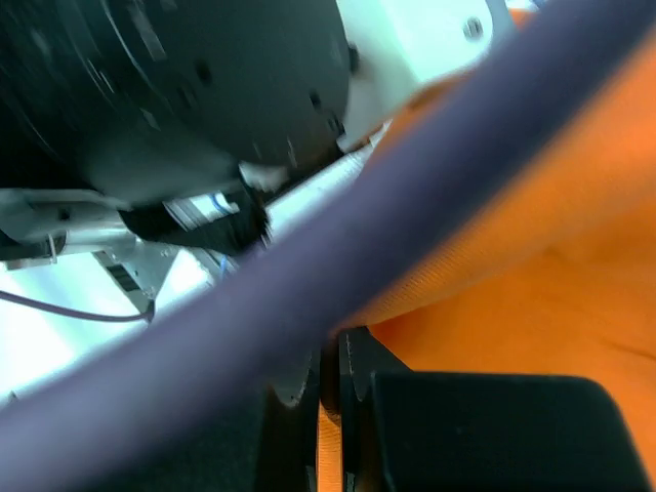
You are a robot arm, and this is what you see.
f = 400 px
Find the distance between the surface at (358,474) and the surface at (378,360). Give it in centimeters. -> Around 4 centimeters.
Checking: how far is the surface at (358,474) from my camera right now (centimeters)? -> Around 6 centimeters.
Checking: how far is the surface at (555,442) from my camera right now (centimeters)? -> Around 3 centimeters.
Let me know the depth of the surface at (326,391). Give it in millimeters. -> Around 90 millimeters.
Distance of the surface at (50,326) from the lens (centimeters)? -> Around 59 centimeters.
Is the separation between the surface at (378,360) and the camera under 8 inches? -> Yep.
